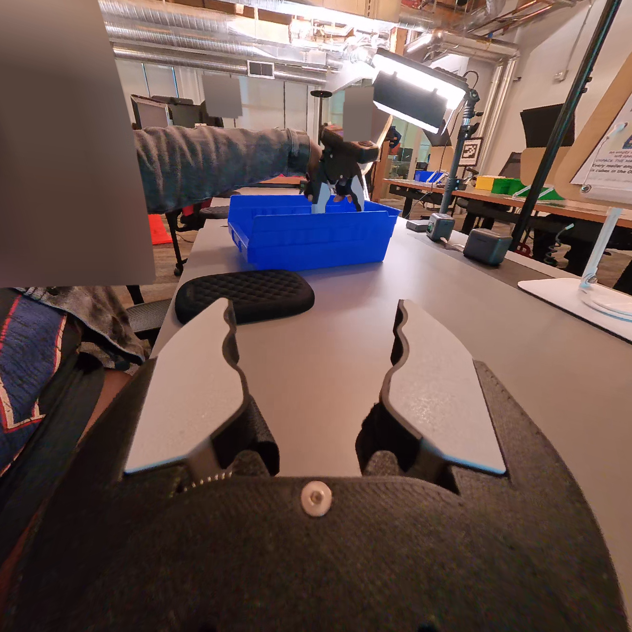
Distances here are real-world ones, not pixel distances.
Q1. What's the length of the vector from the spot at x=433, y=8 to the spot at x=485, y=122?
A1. Estimated: 192.5 centimetres.

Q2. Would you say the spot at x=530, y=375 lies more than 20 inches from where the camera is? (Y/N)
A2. N

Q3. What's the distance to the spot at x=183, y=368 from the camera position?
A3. Around 8.4 centimetres.

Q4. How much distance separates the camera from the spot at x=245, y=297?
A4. 34.9 centimetres.

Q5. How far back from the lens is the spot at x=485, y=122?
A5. About 484.0 centimetres.

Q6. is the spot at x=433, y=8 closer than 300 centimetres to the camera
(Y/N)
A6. N

